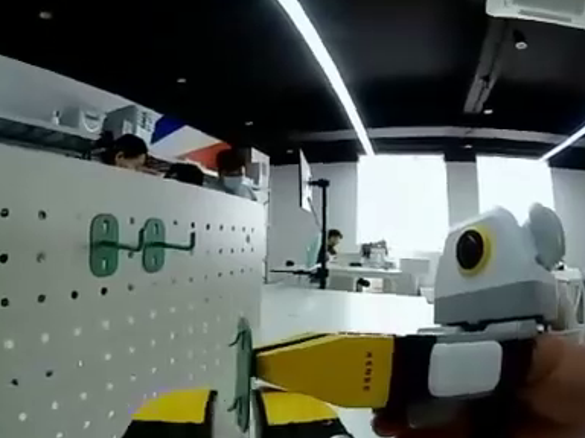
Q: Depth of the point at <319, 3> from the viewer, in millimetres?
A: About 2285 millimetres
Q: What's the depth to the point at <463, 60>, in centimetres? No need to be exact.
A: About 292 centimetres
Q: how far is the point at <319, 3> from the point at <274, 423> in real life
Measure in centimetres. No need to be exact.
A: About 291 centimetres
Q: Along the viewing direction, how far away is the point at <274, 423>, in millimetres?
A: About 75 millimetres
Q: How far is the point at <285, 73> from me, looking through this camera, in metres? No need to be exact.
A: About 3.32 metres
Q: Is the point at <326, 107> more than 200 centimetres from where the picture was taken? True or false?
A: True
